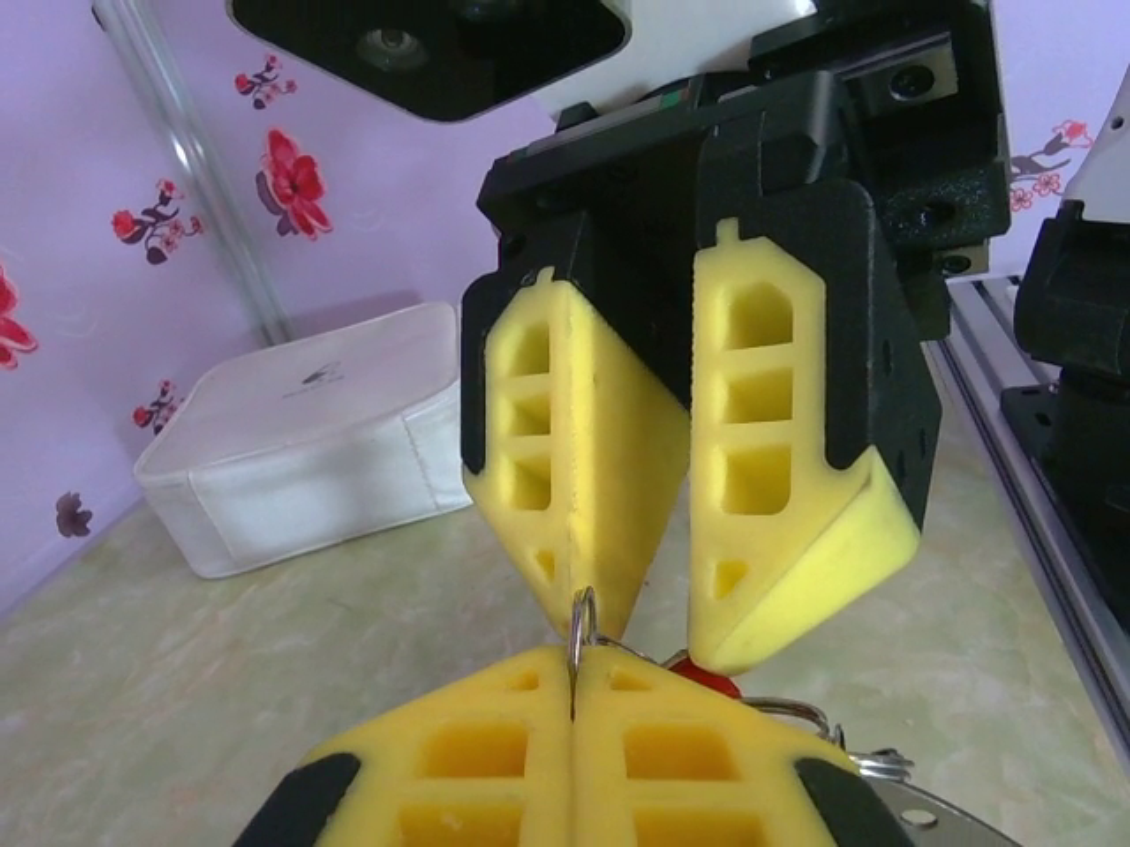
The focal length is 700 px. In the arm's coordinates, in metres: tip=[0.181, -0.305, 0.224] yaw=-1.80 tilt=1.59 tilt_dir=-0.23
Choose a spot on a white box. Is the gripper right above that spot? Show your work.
White box: pixel (315, 442)
Spot straight below the gripper: below the picture
Gap right in the picture: about -0.216 m
Gap up in the picture: about 0.342 m
Picture right, in the arm's axes = (cos(yaw), sin(yaw)) = (cos(-1.80), sin(-1.80)) = (-0.227, -0.974)
Picture up, in the arm's axes = (-sin(yaw), cos(yaw)) = (0.974, -0.227)
Move = gap right * picture right + gap up * picture up = -0.216 * (-0.227, -0.974) + 0.342 * (0.974, -0.227) = (0.382, 0.133) m
Goal = tip + move = (0.181, -0.305) + (0.382, 0.133) = (0.563, -0.172) m
Distance to move = sqrt(0.382^2 + 0.133^2) = 0.404 m
Lined up (within 0.02 m)? 0.404 >= 0.02, so no
